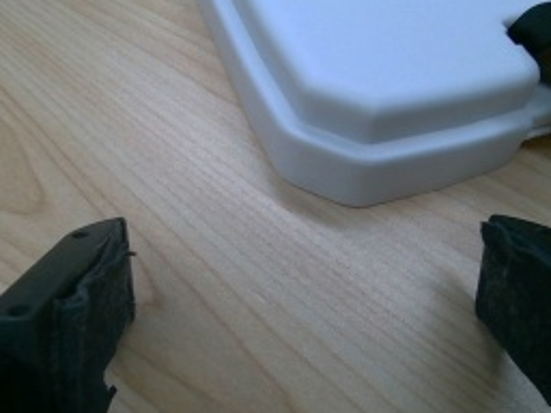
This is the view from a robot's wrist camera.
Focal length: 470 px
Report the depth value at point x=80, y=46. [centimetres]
14.3 cm
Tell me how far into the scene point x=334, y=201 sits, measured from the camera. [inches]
4.6 in
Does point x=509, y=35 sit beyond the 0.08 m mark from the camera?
yes
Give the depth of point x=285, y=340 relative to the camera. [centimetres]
10.1 cm
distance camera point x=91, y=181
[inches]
4.7 in
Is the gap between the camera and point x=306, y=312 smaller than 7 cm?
no
